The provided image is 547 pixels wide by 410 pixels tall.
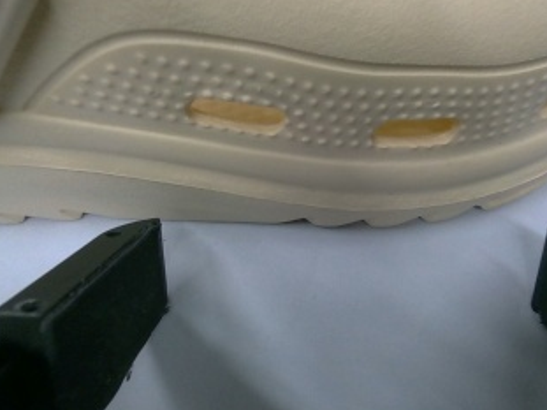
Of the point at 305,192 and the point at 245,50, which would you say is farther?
the point at 305,192

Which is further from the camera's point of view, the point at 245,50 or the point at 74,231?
the point at 74,231

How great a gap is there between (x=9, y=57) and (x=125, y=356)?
0.055m

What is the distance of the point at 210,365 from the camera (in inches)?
3.80

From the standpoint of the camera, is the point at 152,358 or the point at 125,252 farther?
the point at 152,358

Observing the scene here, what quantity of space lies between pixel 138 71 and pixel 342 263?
0.068 metres

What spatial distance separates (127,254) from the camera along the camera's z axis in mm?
71

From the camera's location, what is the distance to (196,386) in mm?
95

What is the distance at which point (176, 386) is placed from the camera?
0.095 m

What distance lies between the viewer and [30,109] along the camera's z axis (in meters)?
0.078

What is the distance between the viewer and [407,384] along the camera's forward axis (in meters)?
0.089

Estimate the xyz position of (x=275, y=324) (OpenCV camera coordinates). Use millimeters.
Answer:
(1, 31, 99)

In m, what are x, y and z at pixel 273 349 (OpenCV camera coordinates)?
(0.000, 0.036, 0.097)

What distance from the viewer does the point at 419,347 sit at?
3.65 inches

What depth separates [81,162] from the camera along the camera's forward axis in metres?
0.088

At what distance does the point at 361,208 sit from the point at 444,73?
0.038 m

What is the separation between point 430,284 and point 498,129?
0.143 feet

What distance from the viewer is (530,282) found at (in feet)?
0.316

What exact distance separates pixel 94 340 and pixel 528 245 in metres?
0.107

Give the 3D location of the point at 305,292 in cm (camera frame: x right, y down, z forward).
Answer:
(0.9, 2.3, 10.2)
